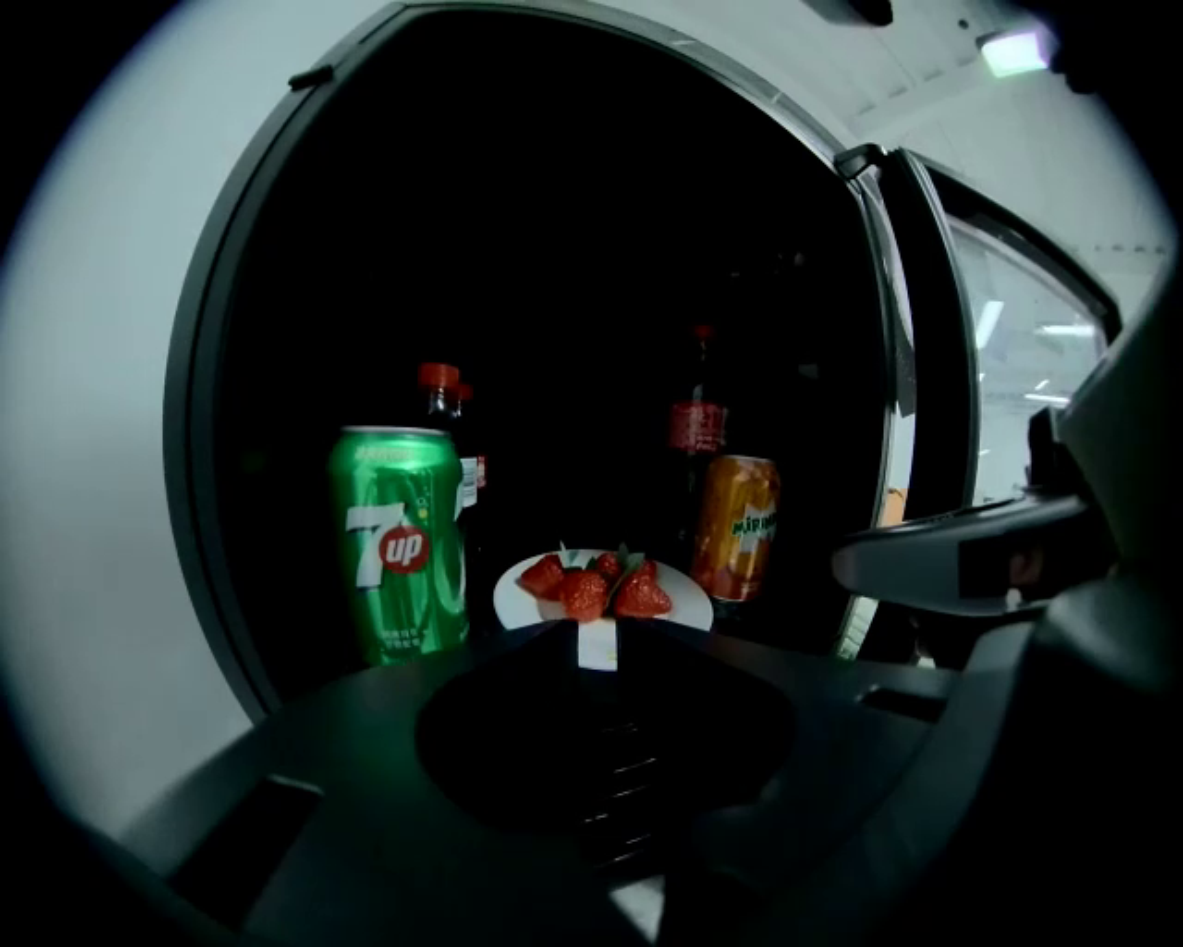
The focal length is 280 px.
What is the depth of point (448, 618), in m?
0.113
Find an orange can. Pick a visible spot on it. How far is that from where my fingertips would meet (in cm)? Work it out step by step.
Where the fingertips would meet: at (612, 603), depth ≈ 11.0 cm
Orange can: at (736, 529), depth ≈ 18.6 cm
Forward = object depth - fingertip depth = 18.6 - 11.0 = 7.6 cm
Right of the fingertips ≈ 9.5 cm
Down from the fingertips ≈ -1.4 cm
Total distance = sqrt(forward^2 + right^2 + down^2) = sqrt(7.6^2 + 9.5^2 + (-1.4)^2) = 12.2 cm
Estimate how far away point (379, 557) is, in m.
0.090
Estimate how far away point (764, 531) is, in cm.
18.2
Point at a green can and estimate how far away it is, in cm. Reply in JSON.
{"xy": [396, 542], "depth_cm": 9.3}
